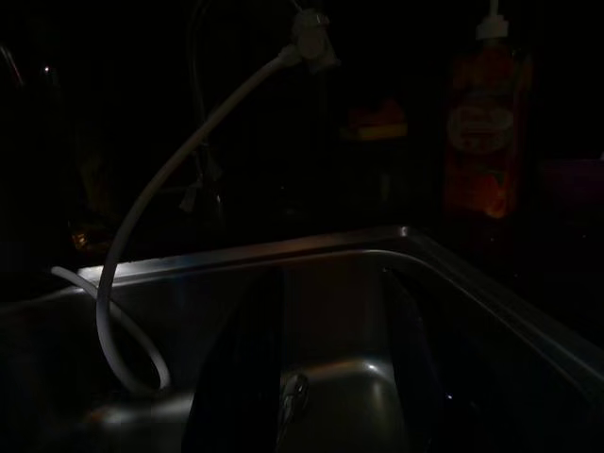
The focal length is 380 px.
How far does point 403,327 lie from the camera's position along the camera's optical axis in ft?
0.29

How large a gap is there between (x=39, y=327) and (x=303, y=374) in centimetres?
32.9

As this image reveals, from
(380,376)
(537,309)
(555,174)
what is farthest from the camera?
(380,376)

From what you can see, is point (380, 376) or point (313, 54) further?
point (380, 376)

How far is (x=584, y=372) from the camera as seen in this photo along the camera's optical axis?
10.40 inches

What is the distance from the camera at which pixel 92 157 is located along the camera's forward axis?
468 mm

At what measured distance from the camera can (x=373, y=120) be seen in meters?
0.52

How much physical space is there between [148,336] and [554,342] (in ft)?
1.41

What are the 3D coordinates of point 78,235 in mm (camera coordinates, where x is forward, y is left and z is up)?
(482, 283, -20)

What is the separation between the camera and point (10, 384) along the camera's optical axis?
412 mm

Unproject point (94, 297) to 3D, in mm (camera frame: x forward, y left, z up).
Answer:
(454, 248, -94)

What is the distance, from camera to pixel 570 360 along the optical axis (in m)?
0.28

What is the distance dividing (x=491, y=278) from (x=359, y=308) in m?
0.18

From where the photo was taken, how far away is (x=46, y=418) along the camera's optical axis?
0.44m

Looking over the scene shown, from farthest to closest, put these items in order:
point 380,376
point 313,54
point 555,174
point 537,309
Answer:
point 380,376, point 555,174, point 313,54, point 537,309

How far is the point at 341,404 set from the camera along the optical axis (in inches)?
18.76

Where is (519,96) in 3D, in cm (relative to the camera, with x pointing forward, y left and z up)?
(43.2, -25.4, 14.2)

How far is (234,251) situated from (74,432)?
289 millimetres

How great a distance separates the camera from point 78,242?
484 mm

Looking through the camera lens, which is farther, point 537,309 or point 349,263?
point 349,263

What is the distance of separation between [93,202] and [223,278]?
189 millimetres

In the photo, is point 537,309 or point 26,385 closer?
point 537,309
